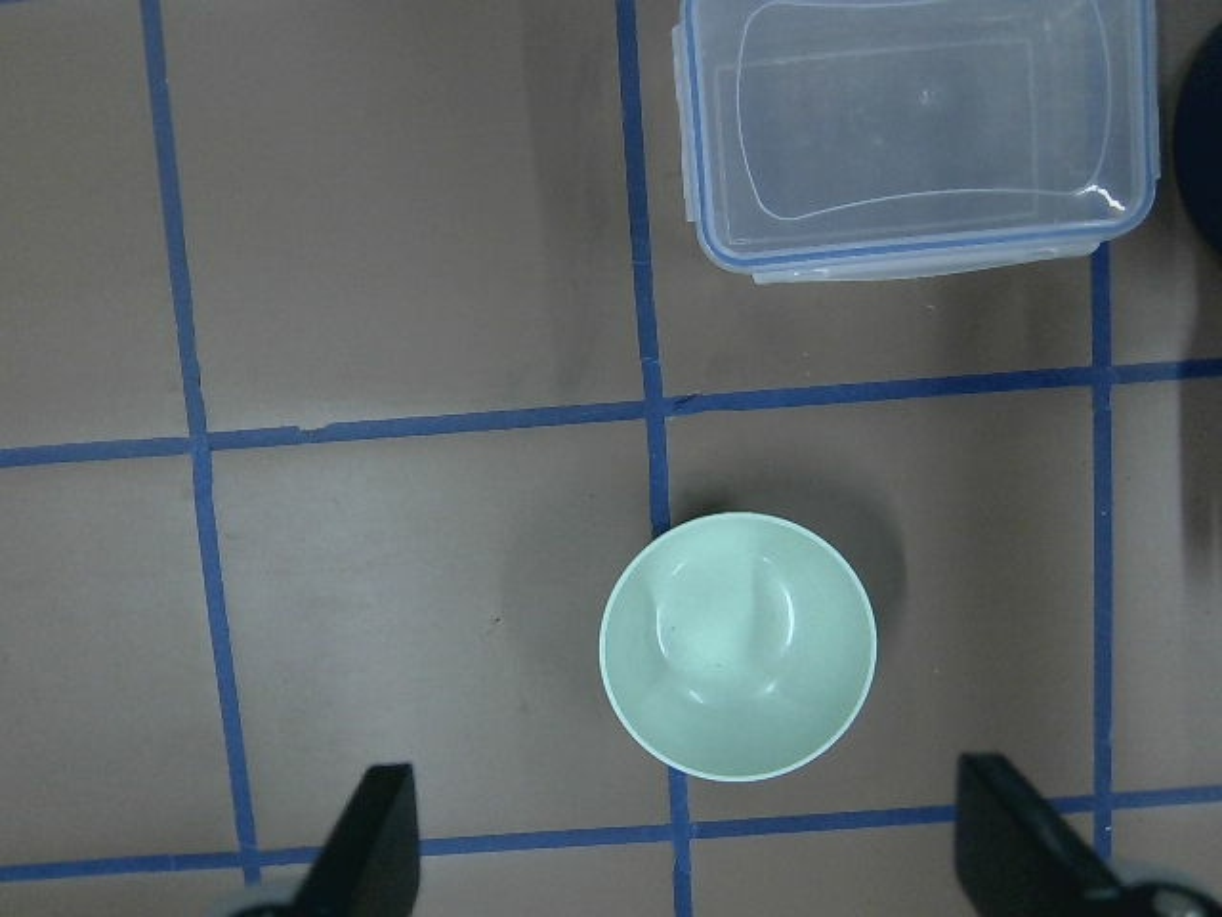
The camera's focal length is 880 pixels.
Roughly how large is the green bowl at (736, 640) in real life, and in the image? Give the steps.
Real size ≈ 13.4 cm
Opposite edges: (600, 647), (875, 647)
Apparent size = 875 - 600 = 275 px
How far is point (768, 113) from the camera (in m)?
0.376
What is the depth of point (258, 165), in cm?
45.6
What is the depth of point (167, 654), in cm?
48.7
